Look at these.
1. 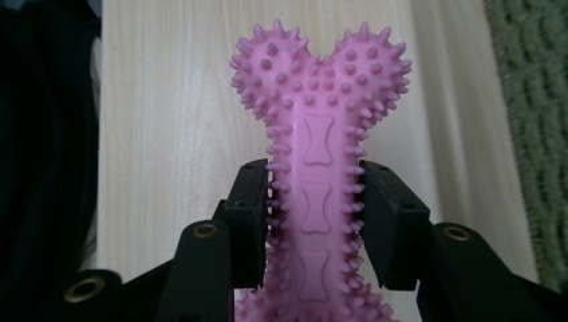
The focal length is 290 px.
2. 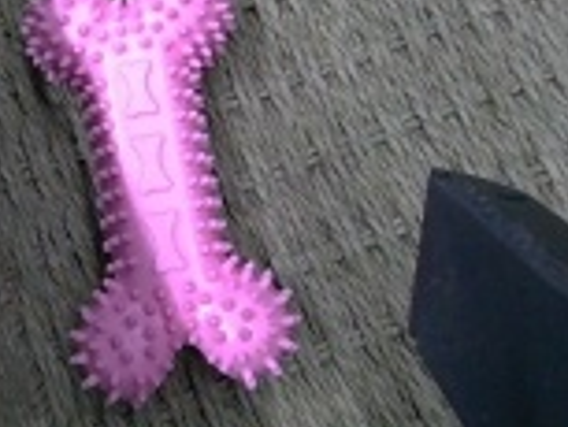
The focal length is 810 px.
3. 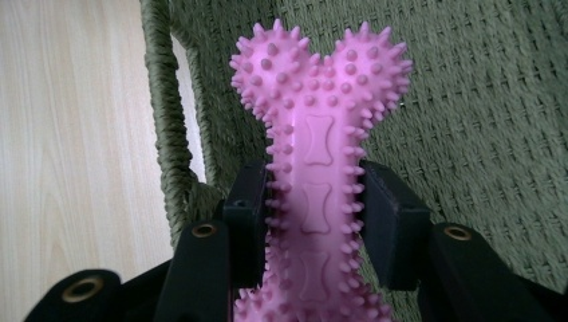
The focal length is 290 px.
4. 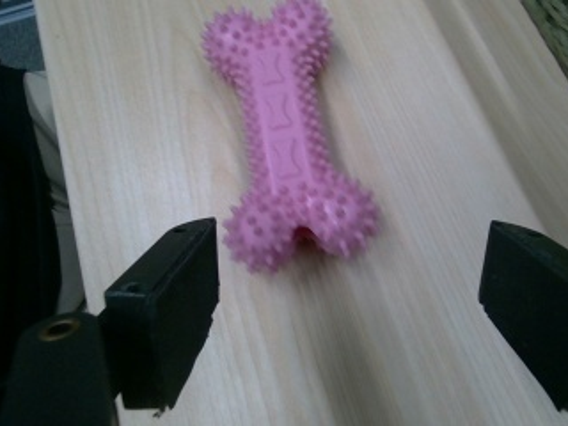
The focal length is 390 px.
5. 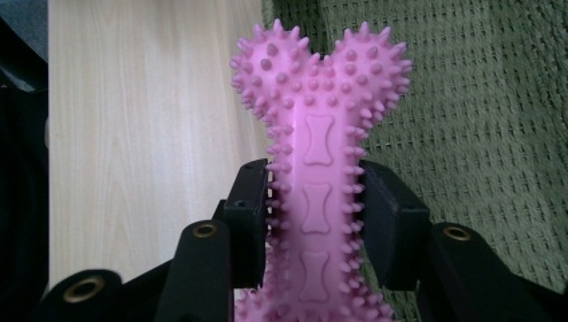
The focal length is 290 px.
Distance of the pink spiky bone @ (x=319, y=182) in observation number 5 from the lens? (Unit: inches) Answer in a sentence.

The image puts the pink spiky bone @ (x=319, y=182) in observation number 5 at a depth of 3.1 inches.

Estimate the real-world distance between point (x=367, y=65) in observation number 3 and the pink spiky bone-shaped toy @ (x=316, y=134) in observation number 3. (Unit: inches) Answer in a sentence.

A string stretched from point (x=367, y=65) in observation number 3 to the pink spiky bone-shaped toy @ (x=316, y=134) in observation number 3 would measure 1.0 inches.

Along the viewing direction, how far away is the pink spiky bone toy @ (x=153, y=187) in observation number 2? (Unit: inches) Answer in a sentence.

By my estimate, the pink spiky bone toy @ (x=153, y=187) in observation number 2 is 8.0 inches from the camera.

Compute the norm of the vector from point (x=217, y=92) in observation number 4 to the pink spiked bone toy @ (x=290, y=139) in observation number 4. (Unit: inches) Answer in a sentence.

Measured in 3D, the distance from point (x=217, y=92) in observation number 4 to the pink spiked bone toy @ (x=290, y=139) in observation number 4 is 2.5 inches.

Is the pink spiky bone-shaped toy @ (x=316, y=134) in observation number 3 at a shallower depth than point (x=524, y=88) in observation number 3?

yes

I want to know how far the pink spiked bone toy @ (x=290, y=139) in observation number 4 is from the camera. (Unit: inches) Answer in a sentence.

The range from the camera to the pink spiked bone toy @ (x=290, y=139) in observation number 4 is 5.8 inches.

